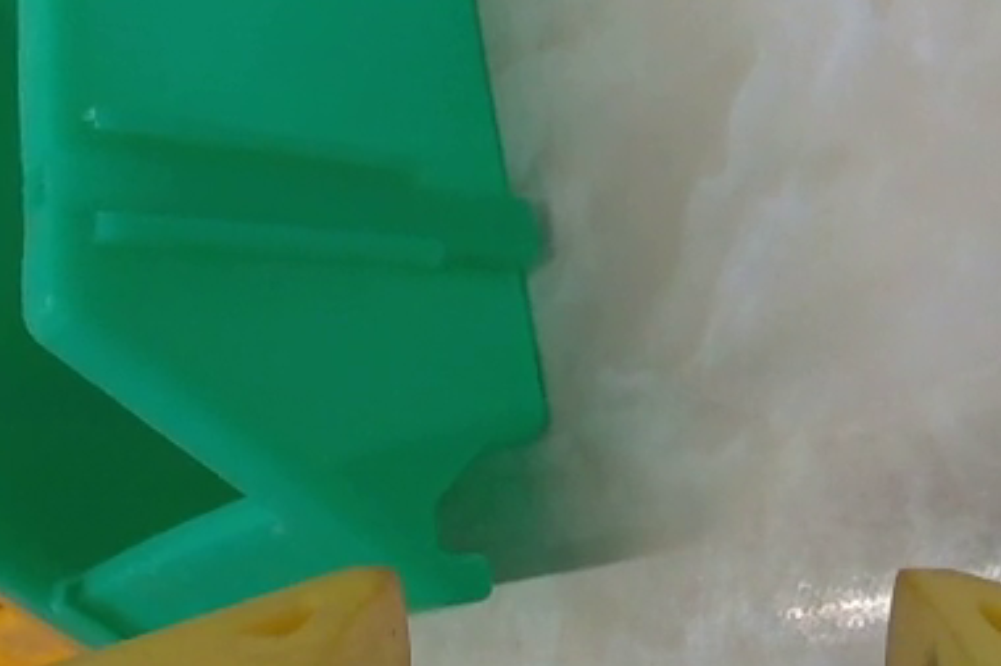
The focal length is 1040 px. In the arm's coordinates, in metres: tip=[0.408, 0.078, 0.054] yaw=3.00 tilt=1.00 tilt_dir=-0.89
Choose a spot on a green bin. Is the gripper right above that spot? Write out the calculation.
Green bin: pixel (248, 114)
Where the gripper would land: (920, 566)
Error right in the picture ≈ -0.071 m
Error up in the picture ≈ 0.061 m
Picture right, in the arm's axes = (cos(yaw), sin(yaw)) = (cos(3.00), sin(3.00)) = (-0.990, 0.141)
Picture up, in the arm's axes = (-sin(yaw), cos(yaw)) = (-0.141, -0.990)
Move = error right × picture right + error up × picture up = -0.071 × (-0.990, 0.141) + 0.061 × (-0.141, -0.990) = (0.062, -0.070) m
New position = tip + move = (0.408, 0.078) + (0.062, -0.070) = (0.470, 0.008) m
Length of the move = √(0.062² + (-0.070)²) = 0.094 m
Lined up (within 0.02 m)? 0.094 ≥ 0.02, so no
